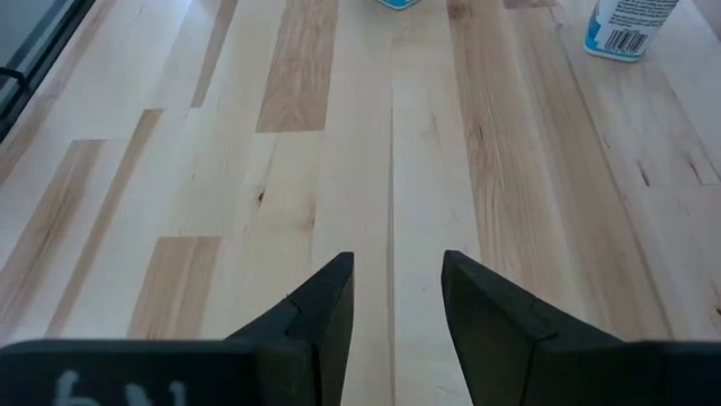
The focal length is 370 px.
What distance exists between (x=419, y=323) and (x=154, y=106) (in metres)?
0.235

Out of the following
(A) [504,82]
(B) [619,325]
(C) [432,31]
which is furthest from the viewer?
(C) [432,31]

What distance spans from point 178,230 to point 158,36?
19.5 centimetres

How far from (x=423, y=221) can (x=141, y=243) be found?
158 millimetres

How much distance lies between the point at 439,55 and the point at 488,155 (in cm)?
9.2

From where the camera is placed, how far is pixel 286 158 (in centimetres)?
22.7

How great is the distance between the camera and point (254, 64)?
10.80 inches

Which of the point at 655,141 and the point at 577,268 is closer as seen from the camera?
the point at 577,268

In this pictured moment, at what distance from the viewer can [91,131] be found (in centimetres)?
25.5

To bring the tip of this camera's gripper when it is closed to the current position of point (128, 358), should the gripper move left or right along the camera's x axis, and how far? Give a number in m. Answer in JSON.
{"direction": "left", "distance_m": 0.033}

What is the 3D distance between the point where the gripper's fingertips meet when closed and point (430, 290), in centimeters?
7.6

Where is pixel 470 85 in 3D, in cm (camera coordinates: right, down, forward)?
(7.1, -8.0, 24.4)

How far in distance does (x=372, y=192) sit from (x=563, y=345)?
15.7 cm

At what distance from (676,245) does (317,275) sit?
0.619 ft

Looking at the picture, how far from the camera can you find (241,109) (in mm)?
252

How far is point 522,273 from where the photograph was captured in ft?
0.585

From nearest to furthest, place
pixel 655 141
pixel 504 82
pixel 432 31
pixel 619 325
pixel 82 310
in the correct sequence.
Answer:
1. pixel 619 325
2. pixel 82 310
3. pixel 655 141
4. pixel 504 82
5. pixel 432 31

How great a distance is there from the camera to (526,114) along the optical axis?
227mm

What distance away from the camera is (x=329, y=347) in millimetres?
67

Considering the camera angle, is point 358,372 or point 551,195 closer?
point 358,372

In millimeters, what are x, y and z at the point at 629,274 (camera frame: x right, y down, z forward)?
(127, 33, 173)

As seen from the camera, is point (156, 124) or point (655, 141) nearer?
point (655, 141)

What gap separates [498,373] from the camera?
7.1 centimetres

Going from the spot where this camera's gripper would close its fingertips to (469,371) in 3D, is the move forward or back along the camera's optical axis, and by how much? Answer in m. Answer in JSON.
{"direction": "back", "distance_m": 0.024}

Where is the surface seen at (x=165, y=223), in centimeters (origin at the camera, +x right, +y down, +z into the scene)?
(-11.5, 1.1, 21.1)

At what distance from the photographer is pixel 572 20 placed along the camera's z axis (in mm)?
267

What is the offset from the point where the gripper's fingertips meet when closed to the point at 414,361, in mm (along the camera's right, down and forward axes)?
(12, 51, 54)
